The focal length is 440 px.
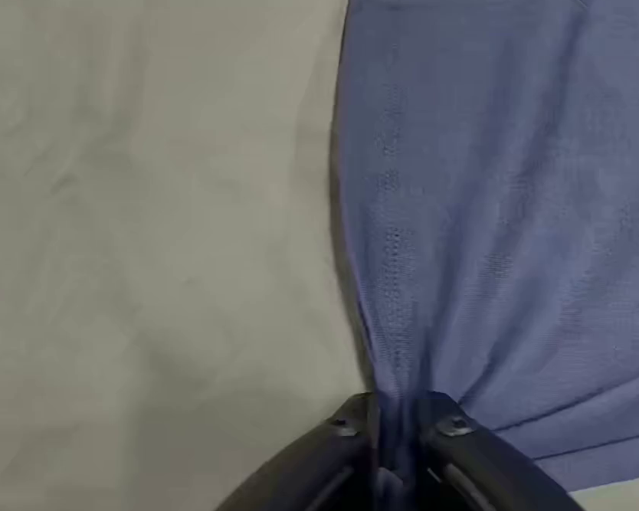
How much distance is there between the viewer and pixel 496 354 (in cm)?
13.5

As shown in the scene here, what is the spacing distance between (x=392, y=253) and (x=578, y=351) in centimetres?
7.4

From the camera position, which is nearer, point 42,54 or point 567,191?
point 567,191

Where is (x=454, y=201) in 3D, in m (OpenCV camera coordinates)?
(0.046, -0.018, 0.144)

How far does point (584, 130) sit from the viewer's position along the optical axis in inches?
5.63

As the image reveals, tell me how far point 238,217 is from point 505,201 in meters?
0.102

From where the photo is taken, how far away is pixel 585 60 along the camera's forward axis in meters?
0.148

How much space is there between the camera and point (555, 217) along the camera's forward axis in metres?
0.139

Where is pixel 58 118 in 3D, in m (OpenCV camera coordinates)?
(-0.125, -0.060, 0.178)

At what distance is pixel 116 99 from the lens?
0.178 meters

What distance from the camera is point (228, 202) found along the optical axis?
0.570 ft

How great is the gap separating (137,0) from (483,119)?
18.1 centimetres

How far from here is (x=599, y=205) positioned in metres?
0.138

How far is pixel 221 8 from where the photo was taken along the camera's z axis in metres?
0.185

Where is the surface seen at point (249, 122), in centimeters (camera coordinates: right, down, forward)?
(-3.1, -5.5, 17.8)

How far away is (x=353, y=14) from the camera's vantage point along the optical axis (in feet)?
0.593

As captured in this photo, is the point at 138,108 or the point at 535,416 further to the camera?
the point at 138,108

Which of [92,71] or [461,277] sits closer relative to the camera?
[461,277]

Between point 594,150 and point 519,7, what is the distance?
0.086 metres

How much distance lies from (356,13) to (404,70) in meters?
0.045

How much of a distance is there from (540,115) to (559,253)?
0.054 m
